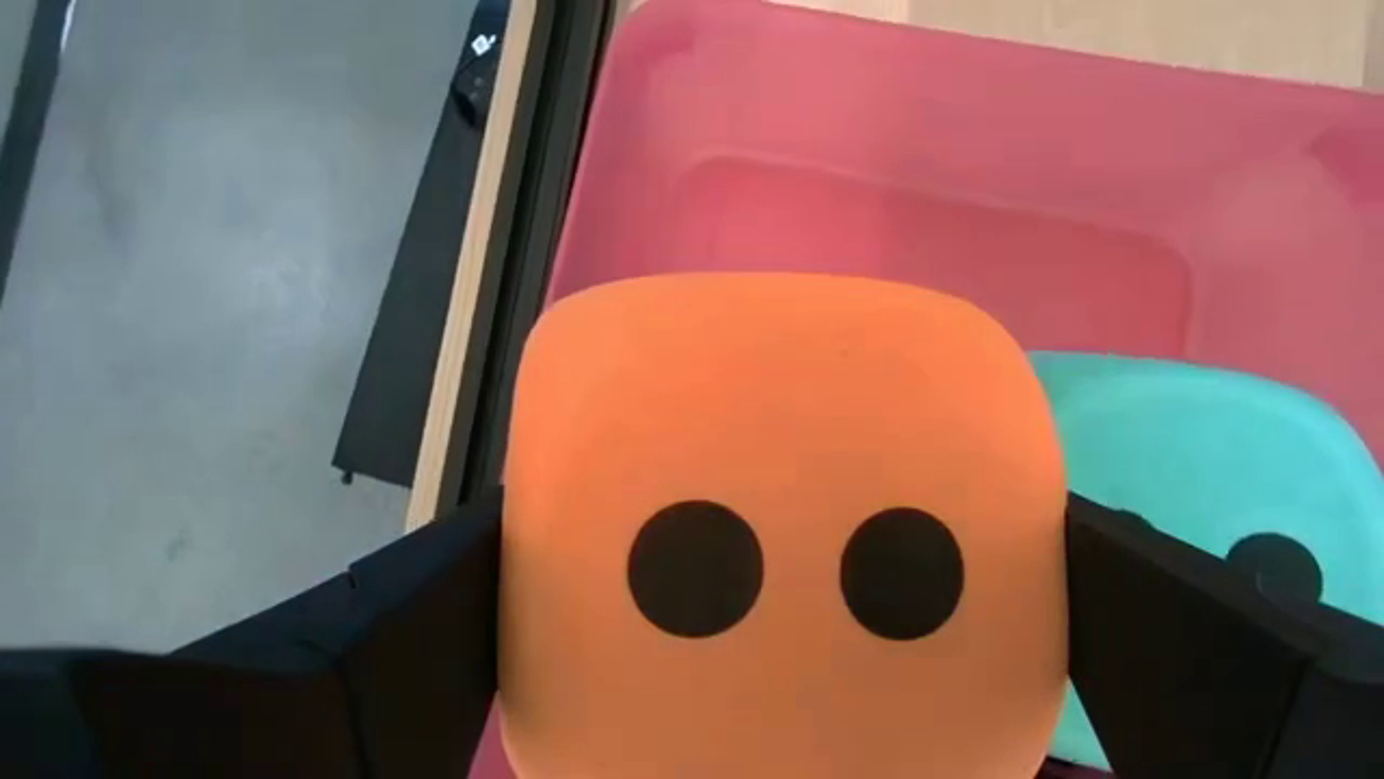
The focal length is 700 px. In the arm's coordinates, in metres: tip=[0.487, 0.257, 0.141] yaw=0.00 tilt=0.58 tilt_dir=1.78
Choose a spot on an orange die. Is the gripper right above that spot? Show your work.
Orange die: pixel (781, 539)
Going straight down, the gripper lands at: (763, 519)
Error right in the picture ≈ 0.004 m
Error up in the picture ≈ -0.004 m
Picture right, in the arm's axes = (cos(yaw), sin(yaw)) = (cos(0.00), sin(0.00)) = (1.000, 0.000)
Picture up, in the arm's axes = (-sin(yaw), cos(yaw)) = (0.000, 1.000)
Move = error right × picture right + error up × picture up = 0.004 × (1.000, 0.000) + (-0.004) × (0.000, 1.000) = (0.004, -0.004) m
Target = tip + move = (0.487, 0.257) + (0.004, -0.004) = (0.491, 0.253) m
Distance to move = √(0.004² + (-0.004)²) = 0.006 m
Lined up (within 0.02 m)? 0.006 < 0.02, so yes
